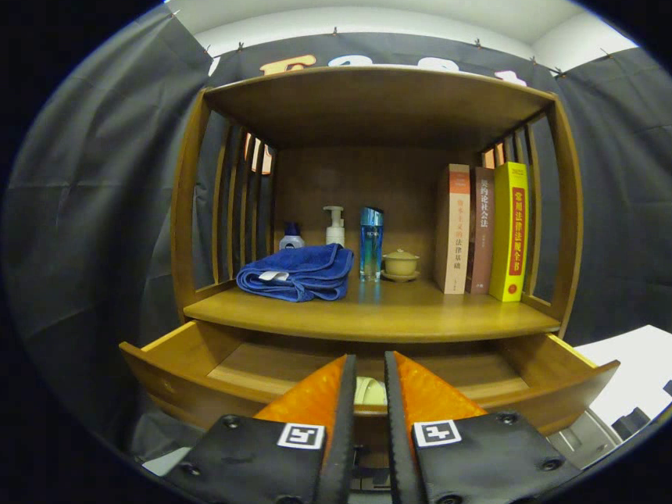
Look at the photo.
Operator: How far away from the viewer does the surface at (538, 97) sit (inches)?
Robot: 8.6 in.
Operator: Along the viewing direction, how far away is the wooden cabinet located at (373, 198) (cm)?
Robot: 63.0 cm.
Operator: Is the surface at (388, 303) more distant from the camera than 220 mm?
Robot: Yes.
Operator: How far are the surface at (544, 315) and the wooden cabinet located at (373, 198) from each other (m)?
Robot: 0.490 m.
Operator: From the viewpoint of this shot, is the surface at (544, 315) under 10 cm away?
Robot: No.
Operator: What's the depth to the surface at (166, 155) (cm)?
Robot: 85.6 cm.
